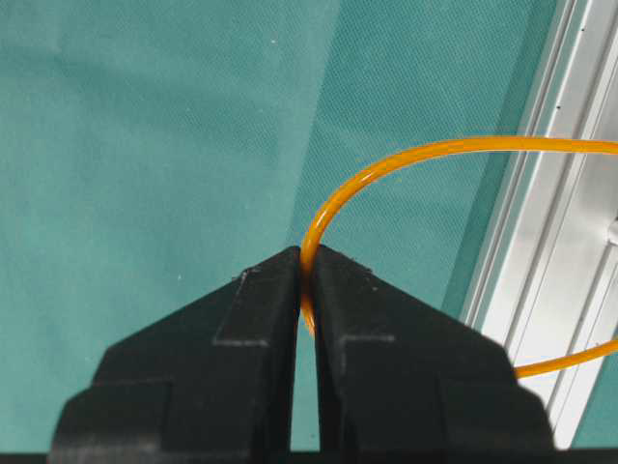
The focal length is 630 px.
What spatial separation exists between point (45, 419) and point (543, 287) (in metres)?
0.243

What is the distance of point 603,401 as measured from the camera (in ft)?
1.053

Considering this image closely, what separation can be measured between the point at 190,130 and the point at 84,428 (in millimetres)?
215

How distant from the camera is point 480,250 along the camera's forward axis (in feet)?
0.946

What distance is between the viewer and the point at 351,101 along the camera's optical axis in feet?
0.878

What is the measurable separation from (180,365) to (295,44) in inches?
8.11

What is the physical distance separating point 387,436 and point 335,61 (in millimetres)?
218

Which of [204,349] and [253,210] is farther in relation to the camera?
[253,210]

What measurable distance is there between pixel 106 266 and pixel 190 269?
0.038 metres

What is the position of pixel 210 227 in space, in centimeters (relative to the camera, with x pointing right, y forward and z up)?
(-4.2, 28.3, 0.6)

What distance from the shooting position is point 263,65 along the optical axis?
26.2 cm

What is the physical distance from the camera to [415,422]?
70 mm

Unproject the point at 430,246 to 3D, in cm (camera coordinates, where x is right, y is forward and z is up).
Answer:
(5.8, 28.9, -0.3)

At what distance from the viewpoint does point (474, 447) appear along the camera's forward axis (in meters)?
0.067

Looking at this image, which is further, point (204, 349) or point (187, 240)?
point (187, 240)

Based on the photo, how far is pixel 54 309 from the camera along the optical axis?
0.957ft

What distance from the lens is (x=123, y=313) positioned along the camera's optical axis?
29.4 cm

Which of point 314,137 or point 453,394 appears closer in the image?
point 453,394

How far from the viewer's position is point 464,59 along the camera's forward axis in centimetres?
26.4

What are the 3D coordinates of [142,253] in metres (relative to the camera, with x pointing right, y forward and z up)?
(-0.074, 0.285, -0.006)

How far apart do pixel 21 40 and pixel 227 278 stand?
0.132 meters
